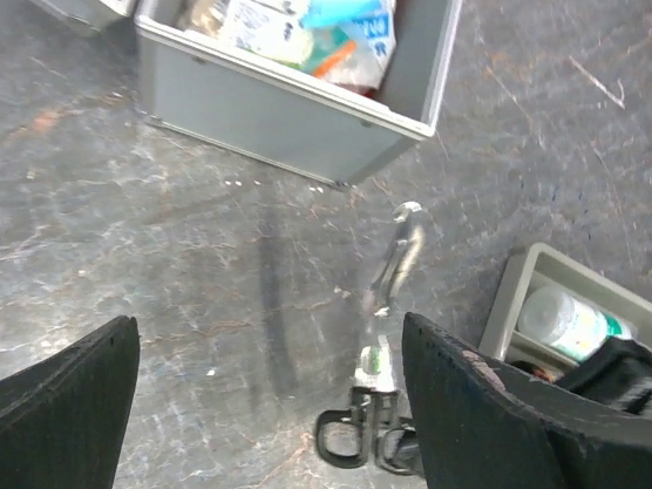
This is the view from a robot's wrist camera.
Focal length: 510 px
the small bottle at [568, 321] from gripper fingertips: 0.30 m
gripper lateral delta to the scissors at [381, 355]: Right 0.06 m
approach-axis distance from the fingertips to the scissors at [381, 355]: 0.05 m
